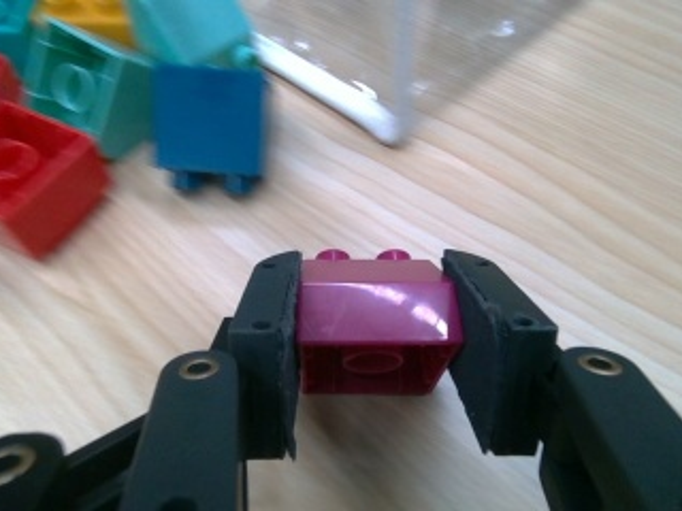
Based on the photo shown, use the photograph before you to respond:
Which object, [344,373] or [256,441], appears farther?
[344,373]

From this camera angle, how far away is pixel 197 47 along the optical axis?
0.154m

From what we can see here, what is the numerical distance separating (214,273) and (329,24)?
0.420ft

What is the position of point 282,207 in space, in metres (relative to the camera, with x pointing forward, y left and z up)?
(0.142, 0.018, 0.015)

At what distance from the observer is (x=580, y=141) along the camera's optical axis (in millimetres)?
169

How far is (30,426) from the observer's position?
10.3cm

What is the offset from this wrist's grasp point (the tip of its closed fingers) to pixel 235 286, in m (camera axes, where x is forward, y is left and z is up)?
(0.014, 0.036, -0.002)

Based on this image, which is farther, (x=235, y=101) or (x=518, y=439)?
(x=235, y=101)

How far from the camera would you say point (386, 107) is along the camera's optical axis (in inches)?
6.47

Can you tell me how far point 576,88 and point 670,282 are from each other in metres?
0.089

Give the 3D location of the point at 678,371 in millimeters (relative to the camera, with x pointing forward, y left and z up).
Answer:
(123, -89, -31)

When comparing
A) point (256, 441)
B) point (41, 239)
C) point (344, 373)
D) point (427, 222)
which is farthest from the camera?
point (427, 222)

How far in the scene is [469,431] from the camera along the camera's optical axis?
11.0 centimetres

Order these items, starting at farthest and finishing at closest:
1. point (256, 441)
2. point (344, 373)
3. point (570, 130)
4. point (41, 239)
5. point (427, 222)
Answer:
point (570, 130) > point (427, 222) > point (41, 239) > point (344, 373) > point (256, 441)

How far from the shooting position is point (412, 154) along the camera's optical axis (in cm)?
15.9

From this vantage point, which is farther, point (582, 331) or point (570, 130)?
point (570, 130)

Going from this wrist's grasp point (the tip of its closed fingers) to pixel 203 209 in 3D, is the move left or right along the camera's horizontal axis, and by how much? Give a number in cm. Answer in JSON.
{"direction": "left", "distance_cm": 4.9}

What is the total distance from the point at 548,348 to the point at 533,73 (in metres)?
0.157

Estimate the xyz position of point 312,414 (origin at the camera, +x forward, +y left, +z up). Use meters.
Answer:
(0.102, 0.006, -0.035)

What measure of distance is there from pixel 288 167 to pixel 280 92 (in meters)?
0.037

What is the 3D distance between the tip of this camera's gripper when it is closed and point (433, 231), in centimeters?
3.9

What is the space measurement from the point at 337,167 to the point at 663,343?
0.107 meters

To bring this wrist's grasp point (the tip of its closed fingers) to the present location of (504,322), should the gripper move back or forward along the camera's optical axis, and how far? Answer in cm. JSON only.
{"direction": "back", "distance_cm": 4.3}

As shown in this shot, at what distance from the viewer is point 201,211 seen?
13.9 cm

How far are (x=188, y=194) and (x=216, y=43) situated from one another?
0.056 m

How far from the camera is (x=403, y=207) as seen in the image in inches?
5.75

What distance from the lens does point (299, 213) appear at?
0.141 meters
